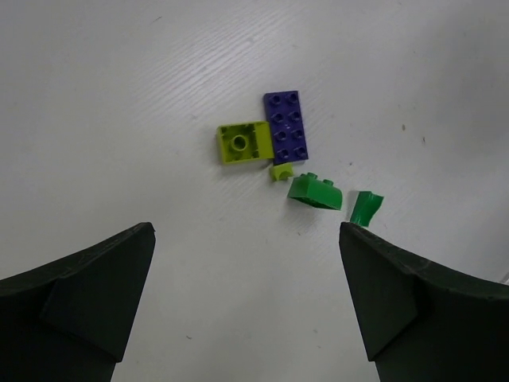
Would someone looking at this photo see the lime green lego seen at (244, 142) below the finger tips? no
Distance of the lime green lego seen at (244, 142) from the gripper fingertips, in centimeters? 12.9 cm
